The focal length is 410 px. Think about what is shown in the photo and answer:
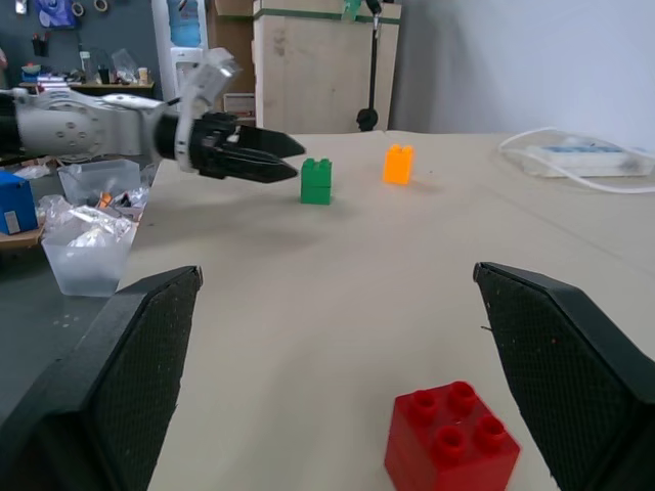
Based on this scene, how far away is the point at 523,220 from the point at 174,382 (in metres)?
0.416

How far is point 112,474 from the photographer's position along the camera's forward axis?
58 millimetres

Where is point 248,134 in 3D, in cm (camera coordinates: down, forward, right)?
(-11.7, 42.9, -7.8)

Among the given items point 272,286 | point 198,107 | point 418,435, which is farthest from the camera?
point 198,107

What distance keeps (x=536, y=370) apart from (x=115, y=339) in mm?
76

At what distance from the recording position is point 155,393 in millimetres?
73

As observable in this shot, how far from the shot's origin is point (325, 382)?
0.207 m

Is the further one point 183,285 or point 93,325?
point 183,285

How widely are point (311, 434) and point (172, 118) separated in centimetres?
31.0

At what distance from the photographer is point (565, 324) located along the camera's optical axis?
0.069 meters

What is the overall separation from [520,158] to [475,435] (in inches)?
23.84

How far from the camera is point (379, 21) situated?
1.250m

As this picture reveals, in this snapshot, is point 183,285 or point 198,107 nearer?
point 183,285

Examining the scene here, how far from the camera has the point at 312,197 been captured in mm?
430

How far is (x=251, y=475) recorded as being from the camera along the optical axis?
0.160m

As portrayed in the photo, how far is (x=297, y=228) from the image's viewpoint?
383 millimetres

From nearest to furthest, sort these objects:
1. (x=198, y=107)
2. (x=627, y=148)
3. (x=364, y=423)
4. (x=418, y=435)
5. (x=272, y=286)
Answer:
1. (x=418, y=435)
2. (x=364, y=423)
3. (x=272, y=286)
4. (x=198, y=107)
5. (x=627, y=148)

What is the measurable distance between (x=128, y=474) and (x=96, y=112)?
14.16 inches

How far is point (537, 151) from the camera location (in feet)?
1.923

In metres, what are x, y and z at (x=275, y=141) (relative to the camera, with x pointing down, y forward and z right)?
(-0.113, 0.442, -0.050)

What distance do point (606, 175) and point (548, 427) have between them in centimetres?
64.0

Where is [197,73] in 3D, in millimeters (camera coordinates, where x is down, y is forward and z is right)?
(-151, 354, -110)

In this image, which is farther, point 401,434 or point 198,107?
point 198,107
